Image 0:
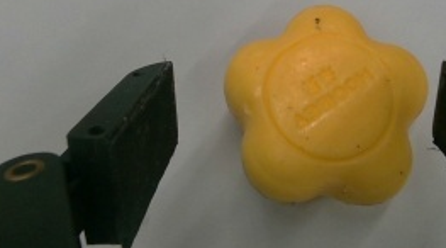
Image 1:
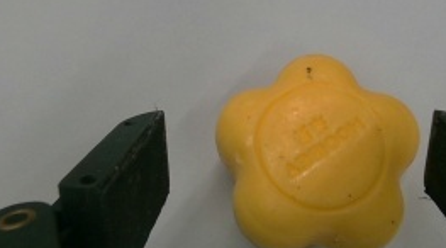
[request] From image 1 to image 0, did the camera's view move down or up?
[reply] down
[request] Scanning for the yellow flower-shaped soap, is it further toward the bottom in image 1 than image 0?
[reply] yes
